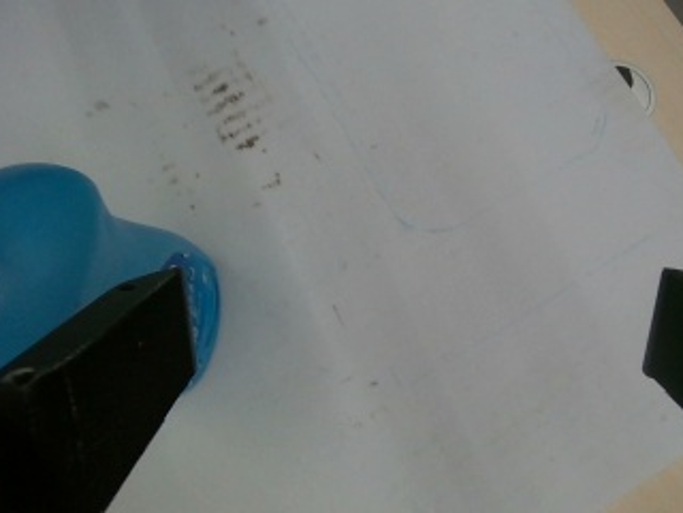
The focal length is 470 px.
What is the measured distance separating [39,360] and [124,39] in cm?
33.6

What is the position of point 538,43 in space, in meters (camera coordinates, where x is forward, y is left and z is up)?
(0.334, -0.147, 0.158)

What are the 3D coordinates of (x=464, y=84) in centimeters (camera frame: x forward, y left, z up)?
(32.7, -8.8, 12.4)

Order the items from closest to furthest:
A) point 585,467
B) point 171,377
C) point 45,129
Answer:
point 171,377 → point 585,467 → point 45,129

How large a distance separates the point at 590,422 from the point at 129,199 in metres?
0.326

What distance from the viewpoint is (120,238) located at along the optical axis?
17.7 centimetres

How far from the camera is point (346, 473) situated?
275mm

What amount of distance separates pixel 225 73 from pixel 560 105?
0.784ft

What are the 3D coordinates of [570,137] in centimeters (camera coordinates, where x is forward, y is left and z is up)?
(31.7, -16.3, 8.4)

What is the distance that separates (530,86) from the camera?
32.7 cm

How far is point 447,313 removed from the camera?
29.4 centimetres

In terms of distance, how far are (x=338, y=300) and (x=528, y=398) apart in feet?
0.440

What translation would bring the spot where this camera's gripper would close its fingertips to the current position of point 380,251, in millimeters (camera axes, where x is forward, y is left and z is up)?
(192, -9, 10)

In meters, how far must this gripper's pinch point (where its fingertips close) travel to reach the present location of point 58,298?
0.100

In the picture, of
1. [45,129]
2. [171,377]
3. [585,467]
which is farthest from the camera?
[45,129]

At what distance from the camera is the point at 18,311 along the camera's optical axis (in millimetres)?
128

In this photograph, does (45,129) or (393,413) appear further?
(45,129)

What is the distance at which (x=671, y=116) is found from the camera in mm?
325

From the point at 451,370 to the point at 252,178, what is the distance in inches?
7.06

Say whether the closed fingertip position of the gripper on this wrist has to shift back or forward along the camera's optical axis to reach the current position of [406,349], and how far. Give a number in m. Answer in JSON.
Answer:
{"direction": "forward", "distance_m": 0.178}

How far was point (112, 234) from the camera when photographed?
167 millimetres

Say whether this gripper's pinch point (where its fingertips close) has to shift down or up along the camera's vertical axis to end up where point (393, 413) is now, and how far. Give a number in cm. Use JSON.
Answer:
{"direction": "down", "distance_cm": 9.0}

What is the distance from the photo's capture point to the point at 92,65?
1.083ft

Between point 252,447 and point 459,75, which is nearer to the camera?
point 252,447

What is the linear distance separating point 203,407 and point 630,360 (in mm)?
269

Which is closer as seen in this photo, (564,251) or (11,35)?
(564,251)

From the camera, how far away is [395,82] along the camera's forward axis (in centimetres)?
32.7
